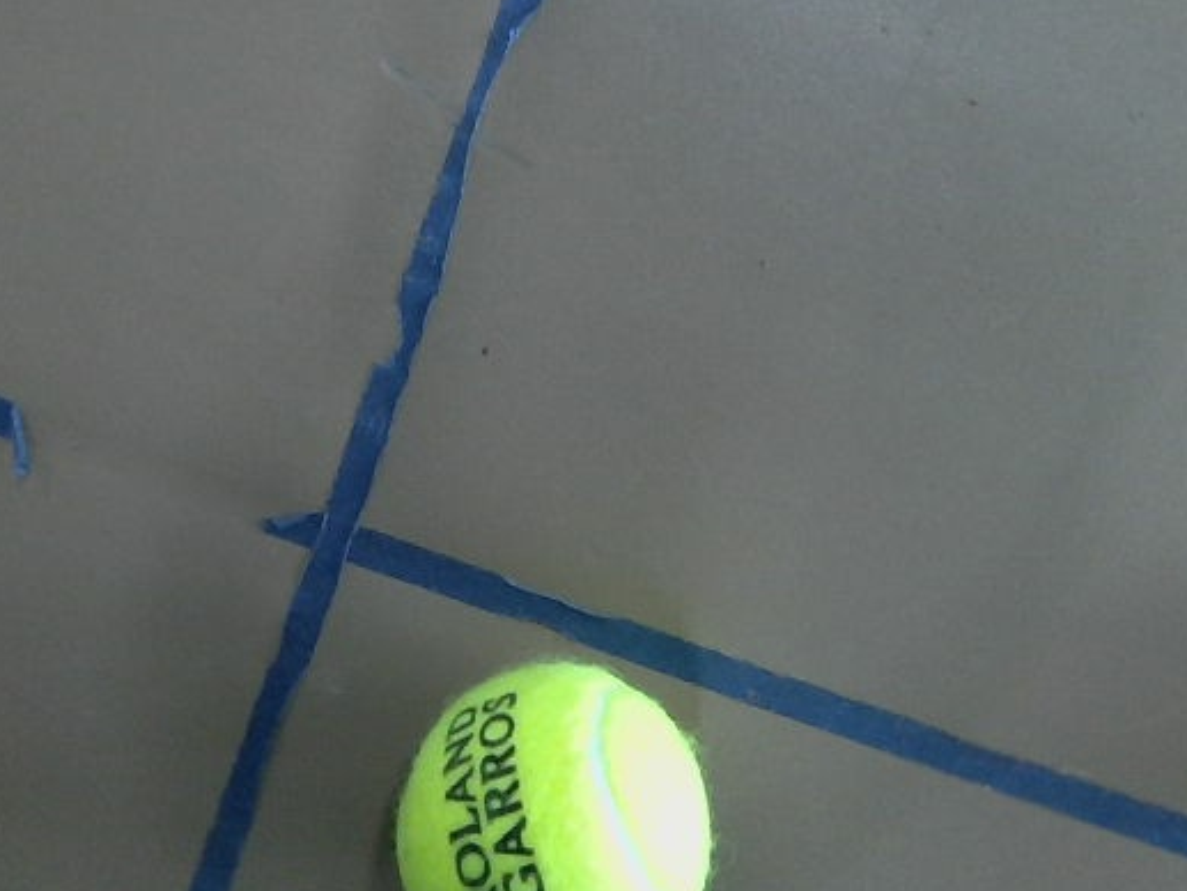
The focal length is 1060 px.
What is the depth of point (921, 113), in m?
0.27
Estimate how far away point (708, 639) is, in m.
0.27
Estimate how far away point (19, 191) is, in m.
0.28
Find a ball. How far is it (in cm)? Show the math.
Location: (556, 784)
Edges: (407, 779), (701, 779)
Size in pixels = 701 - 407 = 294 px
Actual size: about 6.3 cm
Depth = focal length * actual size / size in pixels = 1060 * 6.3 / 294 = 22.7 cm
